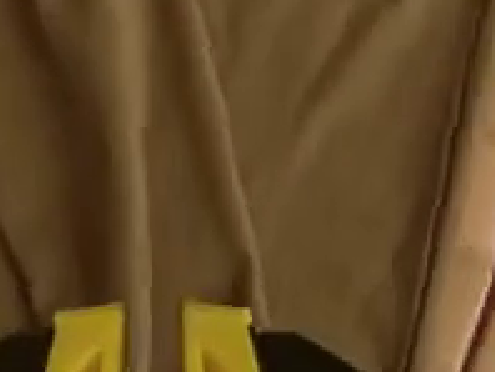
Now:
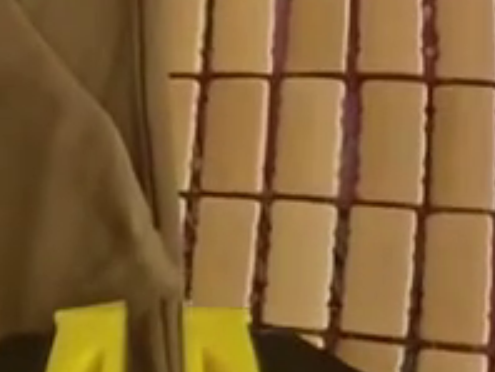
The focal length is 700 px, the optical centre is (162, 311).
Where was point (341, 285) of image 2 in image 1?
out of view
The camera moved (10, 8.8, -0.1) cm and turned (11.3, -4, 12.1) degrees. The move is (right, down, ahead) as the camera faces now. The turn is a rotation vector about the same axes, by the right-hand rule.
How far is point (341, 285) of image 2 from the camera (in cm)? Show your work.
In image 1: out of view, so can't triangulate
Estimated depth ≈ 22.3 cm
